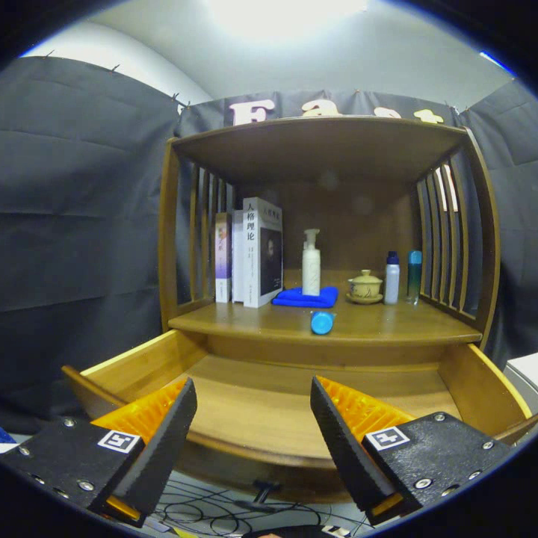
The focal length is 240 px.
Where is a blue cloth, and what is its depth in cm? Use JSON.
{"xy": [291, 297], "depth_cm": 54.2}
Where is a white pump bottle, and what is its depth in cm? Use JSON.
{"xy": [311, 255], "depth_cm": 56.1}
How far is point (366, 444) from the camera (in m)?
0.063
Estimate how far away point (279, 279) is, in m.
0.636
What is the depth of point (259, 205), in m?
0.519
